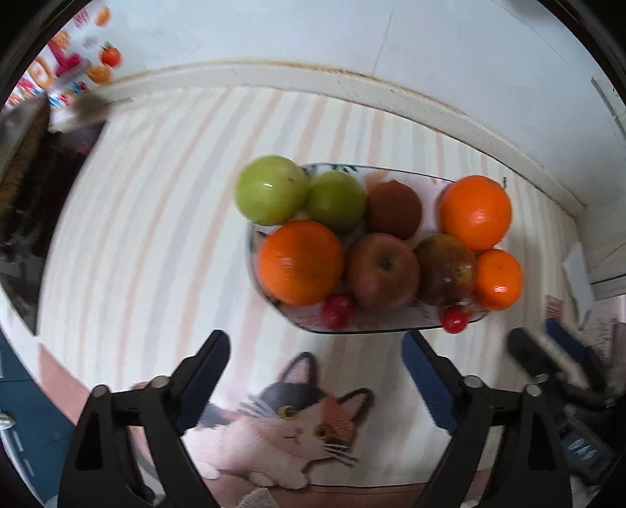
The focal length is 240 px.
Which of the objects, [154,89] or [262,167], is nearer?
[262,167]

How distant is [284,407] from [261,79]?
1.332ft

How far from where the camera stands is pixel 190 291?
8.31 inches

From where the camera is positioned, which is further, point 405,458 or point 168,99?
point 168,99

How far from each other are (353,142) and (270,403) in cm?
29.9

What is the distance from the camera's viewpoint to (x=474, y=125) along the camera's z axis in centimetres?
24.8

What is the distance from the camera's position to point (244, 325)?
209mm

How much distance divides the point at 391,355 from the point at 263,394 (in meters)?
0.126

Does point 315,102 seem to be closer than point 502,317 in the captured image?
No

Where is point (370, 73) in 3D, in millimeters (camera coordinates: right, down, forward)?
(74, -254, 237)

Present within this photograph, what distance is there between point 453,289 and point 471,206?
76 mm

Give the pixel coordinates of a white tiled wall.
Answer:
(352,47)

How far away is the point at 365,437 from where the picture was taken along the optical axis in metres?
0.191

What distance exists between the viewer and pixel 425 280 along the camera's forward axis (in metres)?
0.182

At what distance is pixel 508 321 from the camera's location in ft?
0.747

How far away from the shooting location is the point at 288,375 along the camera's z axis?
20.1cm

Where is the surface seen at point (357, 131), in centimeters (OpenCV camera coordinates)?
(5.5, -16.9, 26.7)

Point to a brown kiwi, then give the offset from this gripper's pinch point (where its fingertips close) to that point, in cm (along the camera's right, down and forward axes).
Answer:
(393, 211), offset (6.5, -7.9, 5.5)

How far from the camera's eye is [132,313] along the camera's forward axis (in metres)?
0.200

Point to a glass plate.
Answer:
[391,326]
